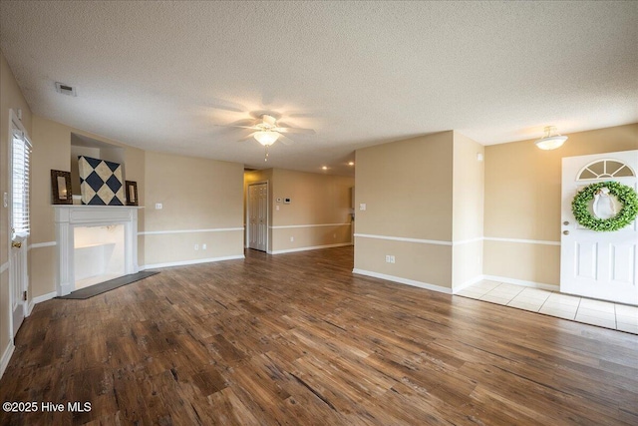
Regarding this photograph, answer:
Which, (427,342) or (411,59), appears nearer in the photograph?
(411,59)

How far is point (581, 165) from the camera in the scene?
3.93 m

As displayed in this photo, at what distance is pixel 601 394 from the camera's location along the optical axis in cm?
185

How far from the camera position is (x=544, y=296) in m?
3.93

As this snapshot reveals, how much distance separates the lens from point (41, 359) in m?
2.22

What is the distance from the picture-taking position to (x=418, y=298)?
12.5 ft

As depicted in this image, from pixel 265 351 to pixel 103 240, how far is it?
184 inches

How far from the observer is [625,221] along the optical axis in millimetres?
3523

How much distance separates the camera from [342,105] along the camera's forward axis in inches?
122

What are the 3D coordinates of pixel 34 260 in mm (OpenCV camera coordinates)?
(-3736, 628, 3502)

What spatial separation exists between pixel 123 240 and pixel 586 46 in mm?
6766

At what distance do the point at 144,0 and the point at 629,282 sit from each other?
19.6 ft

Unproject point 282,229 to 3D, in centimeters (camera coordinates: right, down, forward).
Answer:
(-106, 50, 780)

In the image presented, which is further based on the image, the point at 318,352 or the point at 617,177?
the point at 617,177

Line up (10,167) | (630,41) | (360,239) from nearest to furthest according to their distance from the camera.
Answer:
(630,41) < (10,167) < (360,239)

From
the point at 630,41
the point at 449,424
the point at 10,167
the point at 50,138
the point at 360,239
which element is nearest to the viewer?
the point at 449,424

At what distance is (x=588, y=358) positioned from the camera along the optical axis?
229 cm

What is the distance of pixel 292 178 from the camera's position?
26.2 feet

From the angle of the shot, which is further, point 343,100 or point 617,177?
point 617,177

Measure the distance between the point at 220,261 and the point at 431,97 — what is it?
557cm

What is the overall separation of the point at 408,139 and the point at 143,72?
12.3 feet

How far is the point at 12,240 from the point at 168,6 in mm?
2575

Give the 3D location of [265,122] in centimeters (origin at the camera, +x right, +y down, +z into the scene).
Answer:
(-67, -115, 337)
